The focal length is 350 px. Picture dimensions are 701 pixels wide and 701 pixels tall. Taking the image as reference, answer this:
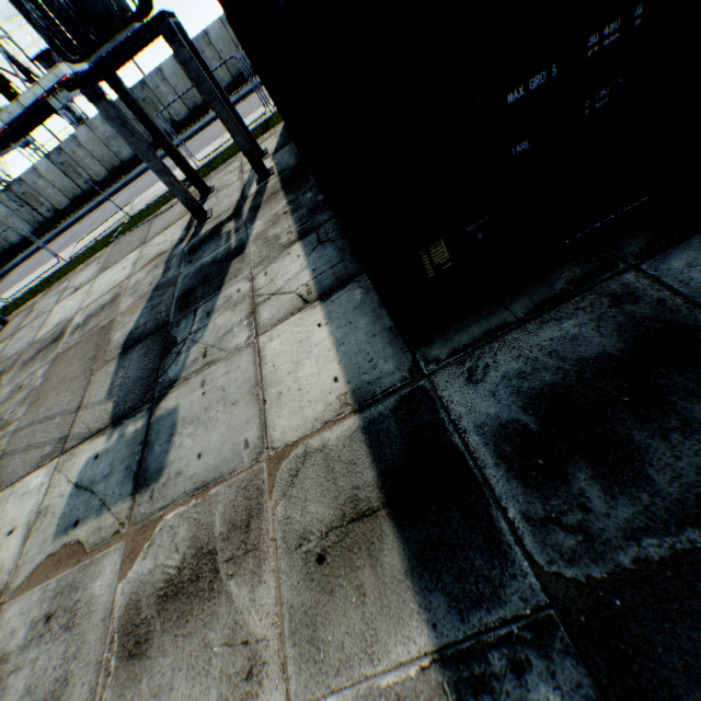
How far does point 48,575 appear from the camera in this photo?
4.27 meters

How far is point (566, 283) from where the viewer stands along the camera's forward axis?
334 centimetres

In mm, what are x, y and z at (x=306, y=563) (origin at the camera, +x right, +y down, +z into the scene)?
(-369, 1771, 2914)

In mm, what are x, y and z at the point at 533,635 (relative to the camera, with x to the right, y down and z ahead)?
(1074, 1671, 2053)

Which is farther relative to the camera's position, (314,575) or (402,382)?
(402,382)

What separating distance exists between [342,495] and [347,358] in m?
1.54

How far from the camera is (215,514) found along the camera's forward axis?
3.65 meters

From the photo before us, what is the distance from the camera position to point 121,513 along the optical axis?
4.33m

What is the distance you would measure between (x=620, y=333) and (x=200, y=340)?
567 centimetres

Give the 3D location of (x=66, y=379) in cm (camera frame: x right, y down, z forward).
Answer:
(-626, 64, 772)

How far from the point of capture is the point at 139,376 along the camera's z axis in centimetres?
623

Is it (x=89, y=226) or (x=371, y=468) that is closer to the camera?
(x=371, y=468)

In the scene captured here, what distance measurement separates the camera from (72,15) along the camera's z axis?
6699 millimetres

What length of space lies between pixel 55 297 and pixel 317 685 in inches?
613

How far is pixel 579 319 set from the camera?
10.1ft

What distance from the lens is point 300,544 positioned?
3031 millimetres

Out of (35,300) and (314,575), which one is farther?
(35,300)

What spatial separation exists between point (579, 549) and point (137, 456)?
203 inches

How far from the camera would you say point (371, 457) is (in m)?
3.21

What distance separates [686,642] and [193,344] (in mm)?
6302

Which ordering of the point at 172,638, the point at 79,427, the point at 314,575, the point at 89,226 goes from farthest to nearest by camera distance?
the point at 89,226 > the point at 79,427 > the point at 172,638 > the point at 314,575

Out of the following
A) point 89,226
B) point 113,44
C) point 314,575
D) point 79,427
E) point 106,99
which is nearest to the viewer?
point 314,575

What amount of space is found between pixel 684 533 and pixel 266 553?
298 centimetres
